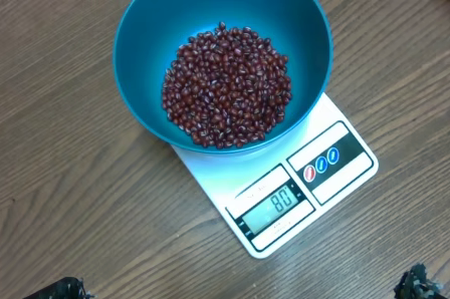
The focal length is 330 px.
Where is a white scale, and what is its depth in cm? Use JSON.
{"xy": [273, 187], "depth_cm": 30.7}
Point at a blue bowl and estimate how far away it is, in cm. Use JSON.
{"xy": [161, 21], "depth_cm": 28.5}
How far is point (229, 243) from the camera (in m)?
0.317
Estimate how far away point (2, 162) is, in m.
0.343
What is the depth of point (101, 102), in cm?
35.3
